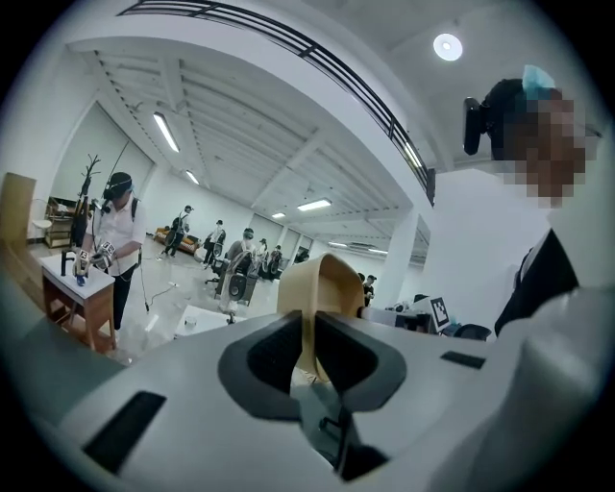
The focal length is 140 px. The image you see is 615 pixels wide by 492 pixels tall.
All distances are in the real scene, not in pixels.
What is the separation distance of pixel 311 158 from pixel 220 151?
199.0 centimetres

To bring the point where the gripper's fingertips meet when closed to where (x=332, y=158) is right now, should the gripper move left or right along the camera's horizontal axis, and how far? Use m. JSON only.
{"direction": "right", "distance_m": 0.337}

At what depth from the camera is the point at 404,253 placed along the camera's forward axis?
163.9cm

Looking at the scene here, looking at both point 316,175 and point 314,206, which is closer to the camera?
point 316,175

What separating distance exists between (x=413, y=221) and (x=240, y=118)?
2700 millimetres

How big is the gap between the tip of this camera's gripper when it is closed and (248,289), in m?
3.200

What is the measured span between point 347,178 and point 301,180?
965mm

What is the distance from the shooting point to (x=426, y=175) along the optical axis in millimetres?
2275

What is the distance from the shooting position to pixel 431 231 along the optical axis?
2.084m

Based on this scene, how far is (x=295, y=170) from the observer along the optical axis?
7.952 ft

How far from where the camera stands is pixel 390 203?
230.4 centimetres

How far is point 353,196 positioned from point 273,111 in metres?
1.930

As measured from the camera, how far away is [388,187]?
157.8cm

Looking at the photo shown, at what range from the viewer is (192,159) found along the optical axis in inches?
112.89

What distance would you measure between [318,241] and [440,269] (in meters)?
3.863

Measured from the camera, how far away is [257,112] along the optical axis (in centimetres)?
133.5

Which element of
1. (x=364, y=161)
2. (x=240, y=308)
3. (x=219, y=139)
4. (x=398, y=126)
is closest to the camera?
(x=364, y=161)

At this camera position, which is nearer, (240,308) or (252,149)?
(252,149)

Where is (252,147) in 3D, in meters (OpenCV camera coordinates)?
(-0.896, -1.599, 2.054)

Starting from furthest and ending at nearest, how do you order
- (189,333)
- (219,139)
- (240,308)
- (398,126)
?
1. (240,308)
2. (219,139)
3. (398,126)
4. (189,333)

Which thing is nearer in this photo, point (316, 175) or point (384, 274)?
point (384, 274)

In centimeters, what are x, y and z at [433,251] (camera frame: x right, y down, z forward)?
(212.1, 11.8, 196.6)

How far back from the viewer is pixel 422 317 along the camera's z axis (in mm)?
192

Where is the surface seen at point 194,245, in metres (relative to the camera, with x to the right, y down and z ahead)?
(-3.975, 0.045, 4.411)

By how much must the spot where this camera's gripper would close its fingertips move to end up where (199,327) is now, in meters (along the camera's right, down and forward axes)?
(-0.752, 0.524, 0.681)

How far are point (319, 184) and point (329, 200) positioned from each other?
0.414 meters

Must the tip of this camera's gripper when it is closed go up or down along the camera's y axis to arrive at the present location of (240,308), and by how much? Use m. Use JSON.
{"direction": "down", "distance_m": 1.301}
